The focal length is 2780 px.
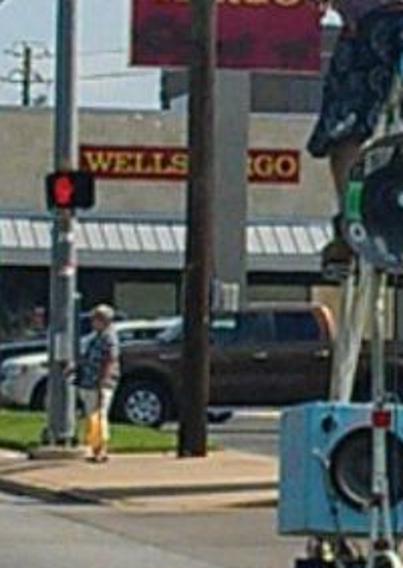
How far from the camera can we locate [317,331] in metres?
41.6

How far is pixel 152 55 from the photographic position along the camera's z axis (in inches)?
2182

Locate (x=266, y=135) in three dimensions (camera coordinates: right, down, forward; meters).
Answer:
(1.43, -3.24, 60.81)

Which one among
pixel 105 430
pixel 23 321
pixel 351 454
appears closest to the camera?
pixel 351 454

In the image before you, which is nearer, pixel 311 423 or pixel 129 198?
pixel 311 423

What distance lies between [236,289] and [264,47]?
11223 millimetres

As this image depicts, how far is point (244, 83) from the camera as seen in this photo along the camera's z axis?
53.1 m

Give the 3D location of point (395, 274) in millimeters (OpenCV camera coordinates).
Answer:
(743, -35, 10611)

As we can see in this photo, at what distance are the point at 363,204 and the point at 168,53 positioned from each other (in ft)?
149

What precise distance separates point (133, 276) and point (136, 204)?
6.19ft

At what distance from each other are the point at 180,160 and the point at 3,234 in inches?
161

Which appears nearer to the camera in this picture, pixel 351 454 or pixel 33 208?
pixel 351 454

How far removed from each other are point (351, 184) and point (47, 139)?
169ft

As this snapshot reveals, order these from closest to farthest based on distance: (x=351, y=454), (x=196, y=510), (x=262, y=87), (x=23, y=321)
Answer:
(x=351, y=454) → (x=196, y=510) → (x=23, y=321) → (x=262, y=87)

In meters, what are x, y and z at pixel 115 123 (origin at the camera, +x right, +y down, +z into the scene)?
(-1.84, -3.44, 59.82)

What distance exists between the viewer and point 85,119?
197 ft

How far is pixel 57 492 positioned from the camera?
26.2 metres

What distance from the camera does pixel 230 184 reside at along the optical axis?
166 ft

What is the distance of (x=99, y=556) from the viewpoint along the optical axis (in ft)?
64.8

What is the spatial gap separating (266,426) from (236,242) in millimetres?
6196

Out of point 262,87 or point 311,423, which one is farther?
point 262,87

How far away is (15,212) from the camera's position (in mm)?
60634

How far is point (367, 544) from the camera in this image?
409 inches
